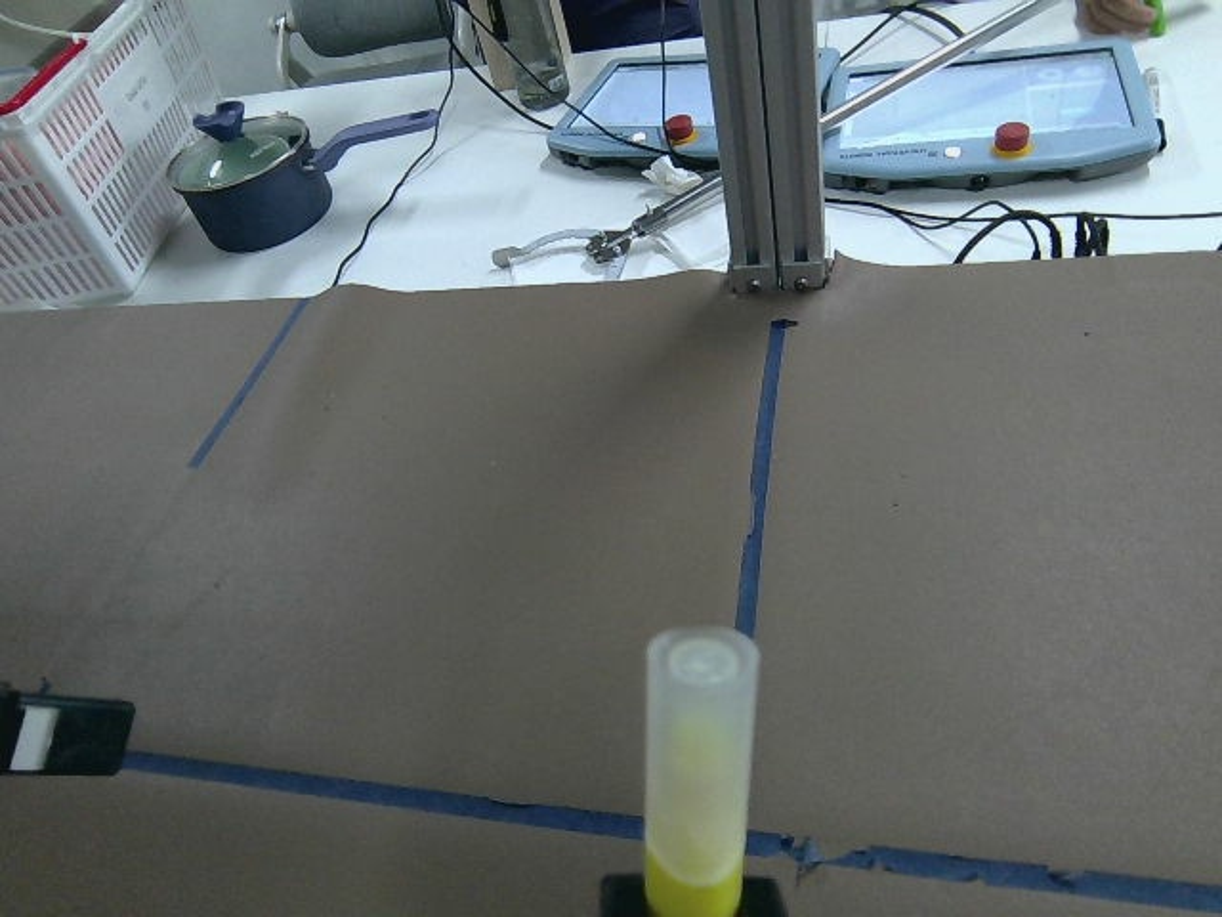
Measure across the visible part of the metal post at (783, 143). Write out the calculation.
Physical size ≈ 6.2 cm
Endpoints: (718, 148), (821, 141)
Size in the image = √((821 − 718)² + (148 − 141)²) = 103 px
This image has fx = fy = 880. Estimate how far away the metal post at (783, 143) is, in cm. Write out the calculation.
Distance = focal length × physical size / size in the image = 880 × 6.2 / 103 = 53.0 cm
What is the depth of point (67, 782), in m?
0.46
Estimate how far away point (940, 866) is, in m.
0.35
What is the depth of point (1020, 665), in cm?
40.0
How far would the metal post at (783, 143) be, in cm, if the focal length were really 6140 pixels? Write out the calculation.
Distance = focal length × physical size / size in the image = 6140 × 6.2 / 103 = 369.6 cm
